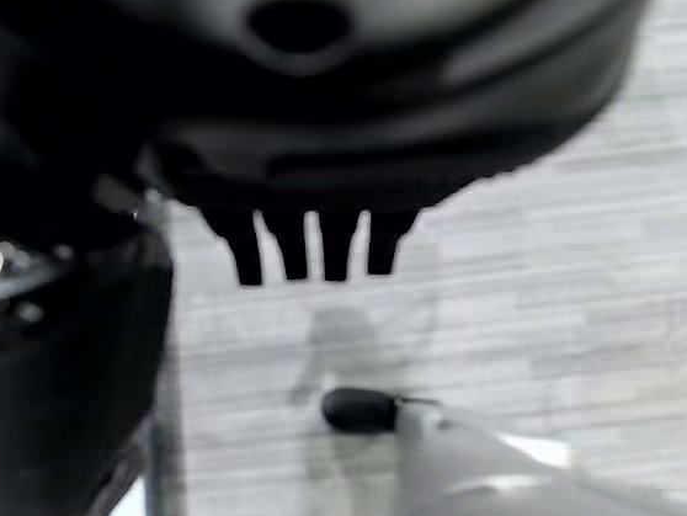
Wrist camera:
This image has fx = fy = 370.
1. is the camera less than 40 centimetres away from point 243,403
no
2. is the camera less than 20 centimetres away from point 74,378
yes
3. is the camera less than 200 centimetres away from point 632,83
yes
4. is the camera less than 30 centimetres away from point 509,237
no
